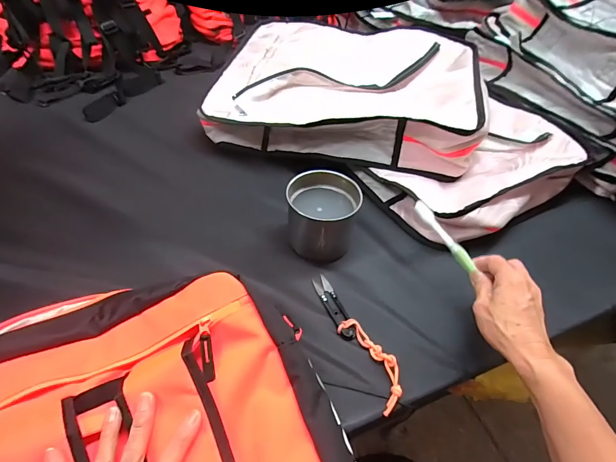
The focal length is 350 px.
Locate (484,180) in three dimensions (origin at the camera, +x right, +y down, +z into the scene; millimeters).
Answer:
(290, -83, 581)

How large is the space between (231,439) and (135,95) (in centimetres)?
78.8

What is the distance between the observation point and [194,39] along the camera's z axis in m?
1.051

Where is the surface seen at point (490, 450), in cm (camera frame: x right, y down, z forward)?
(52.1, 62.8, 100.8)

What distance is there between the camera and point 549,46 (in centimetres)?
73.8

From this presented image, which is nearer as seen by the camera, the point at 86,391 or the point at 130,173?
the point at 86,391

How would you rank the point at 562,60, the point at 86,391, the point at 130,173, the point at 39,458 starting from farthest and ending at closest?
the point at 562,60
the point at 130,173
the point at 86,391
the point at 39,458

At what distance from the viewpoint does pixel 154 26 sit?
880mm

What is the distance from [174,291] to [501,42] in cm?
78.7

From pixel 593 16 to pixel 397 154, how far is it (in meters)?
0.512

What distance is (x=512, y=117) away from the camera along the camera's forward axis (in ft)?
2.251

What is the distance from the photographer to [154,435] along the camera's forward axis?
12.79 inches

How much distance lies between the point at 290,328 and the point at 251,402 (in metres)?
0.087

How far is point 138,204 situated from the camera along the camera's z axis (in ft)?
1.919

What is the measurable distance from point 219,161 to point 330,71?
0.286 m

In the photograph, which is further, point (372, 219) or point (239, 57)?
point (239, 57)

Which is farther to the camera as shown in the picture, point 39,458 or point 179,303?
point 179,303

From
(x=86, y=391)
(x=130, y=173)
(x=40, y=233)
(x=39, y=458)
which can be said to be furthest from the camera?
(x=130, y=173)

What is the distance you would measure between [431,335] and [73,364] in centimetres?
41.4

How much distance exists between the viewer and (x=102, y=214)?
55.7 cm

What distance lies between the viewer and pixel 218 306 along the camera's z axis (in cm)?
39.3

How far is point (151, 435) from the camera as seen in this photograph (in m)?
0.324

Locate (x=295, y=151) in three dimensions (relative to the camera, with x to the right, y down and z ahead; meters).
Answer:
(-0.023, -0.148, 0.654)
